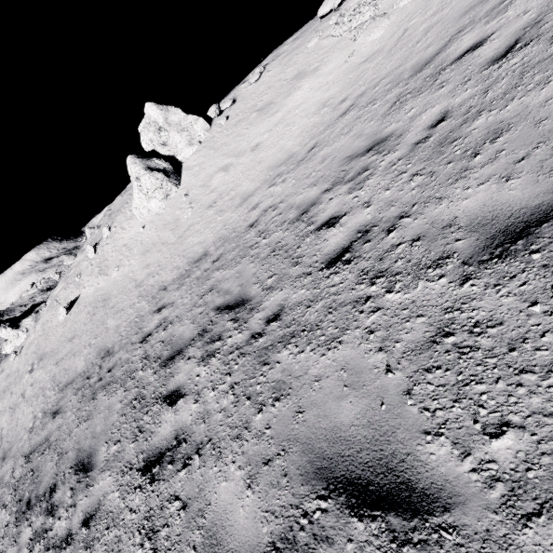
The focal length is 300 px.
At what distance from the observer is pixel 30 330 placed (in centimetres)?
2166

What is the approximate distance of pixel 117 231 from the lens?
52.5 ft

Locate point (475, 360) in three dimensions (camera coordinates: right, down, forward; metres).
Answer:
(1.55, 0.66, 2.35)

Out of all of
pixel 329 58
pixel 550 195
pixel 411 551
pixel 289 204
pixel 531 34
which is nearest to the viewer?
pixel 411 551

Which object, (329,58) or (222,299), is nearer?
(222,299)

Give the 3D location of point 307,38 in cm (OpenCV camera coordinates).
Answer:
(148, -1149, 1470)

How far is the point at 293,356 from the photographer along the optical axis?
383cm

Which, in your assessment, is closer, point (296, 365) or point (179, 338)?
point (296, 365)

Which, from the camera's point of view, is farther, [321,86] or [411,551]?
[321,86]

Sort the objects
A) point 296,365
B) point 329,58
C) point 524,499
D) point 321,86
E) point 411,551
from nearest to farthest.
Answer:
point 524,499 < point 411,551 < point 296,365 < point 321,86 < point 329,58

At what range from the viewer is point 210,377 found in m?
4.77

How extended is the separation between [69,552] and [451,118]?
864 centimetres

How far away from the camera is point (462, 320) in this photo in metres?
2.63

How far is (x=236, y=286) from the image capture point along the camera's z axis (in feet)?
20.8

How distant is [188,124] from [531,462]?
61.0 feet

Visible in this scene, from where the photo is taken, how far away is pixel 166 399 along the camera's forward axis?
17.1 ft

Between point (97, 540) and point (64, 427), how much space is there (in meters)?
4.34

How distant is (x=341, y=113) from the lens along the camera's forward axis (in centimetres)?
867

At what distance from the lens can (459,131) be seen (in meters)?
4.43

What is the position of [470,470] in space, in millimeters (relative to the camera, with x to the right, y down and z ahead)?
(1247, 1252, 1917)

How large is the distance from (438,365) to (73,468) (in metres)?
6.86

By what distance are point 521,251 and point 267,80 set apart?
15.9 m

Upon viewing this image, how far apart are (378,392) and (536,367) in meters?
1.15
